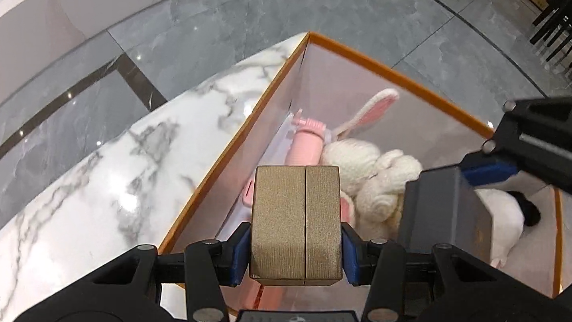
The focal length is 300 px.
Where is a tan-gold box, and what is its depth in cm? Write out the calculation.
Location: (297, 223)
Edge pixels: (295, 166), (295, 286)
Span in pixels = 286 - 166 = 120 px
Physical span ≈ 5.3 cm
Distance from the camera = focal length * physical span / span in pixels = 300 * 5.3 / 120 = 13.2 cm
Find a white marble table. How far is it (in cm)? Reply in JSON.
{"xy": [96, 179], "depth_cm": 23.9}
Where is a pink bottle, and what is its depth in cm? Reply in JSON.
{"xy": [305, 147], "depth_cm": 24.5}
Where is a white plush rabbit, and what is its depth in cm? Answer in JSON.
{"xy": [375, 179], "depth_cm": 22.7}
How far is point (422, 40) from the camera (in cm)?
109.3
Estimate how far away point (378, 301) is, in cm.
6.6
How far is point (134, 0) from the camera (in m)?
0.833
